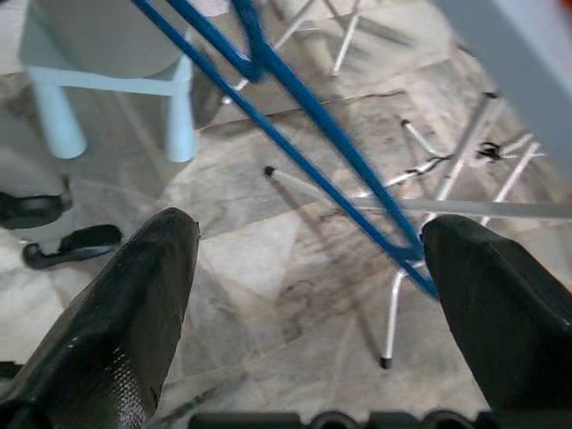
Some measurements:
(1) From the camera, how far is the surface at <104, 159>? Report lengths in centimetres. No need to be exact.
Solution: 91 cm.
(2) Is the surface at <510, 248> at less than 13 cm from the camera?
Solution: Yes.
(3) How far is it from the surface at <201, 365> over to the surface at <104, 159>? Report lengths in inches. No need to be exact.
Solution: 22 in.
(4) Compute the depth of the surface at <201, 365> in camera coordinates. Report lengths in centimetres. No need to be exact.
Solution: 81 cm.
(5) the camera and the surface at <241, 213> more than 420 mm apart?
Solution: Yes.
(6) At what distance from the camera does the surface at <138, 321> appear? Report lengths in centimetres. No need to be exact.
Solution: 6 cm.
